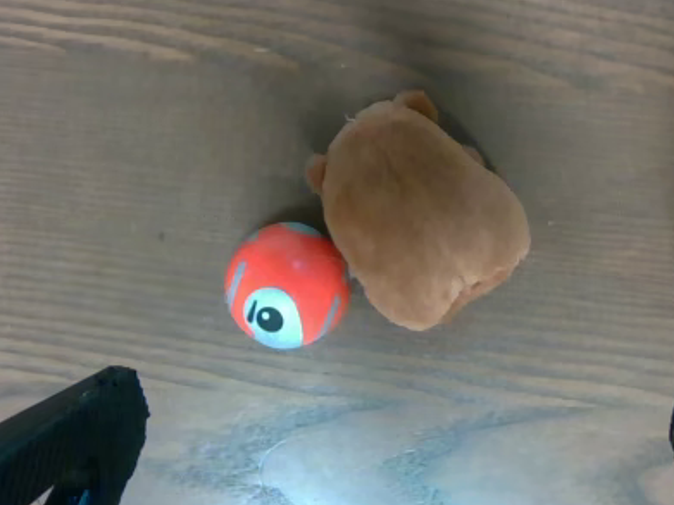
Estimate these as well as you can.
Input: After rotating the frame by 180°, which direction from the brown plush toy, right or left, would you look to find the orange ball? Format: JSON
Output: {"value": "right"}
Input: If a pointer landed on the brown plush toy when it was meant for the orange ball, which direction would correct it, right or left? Format: JSON
Output: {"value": "left"}
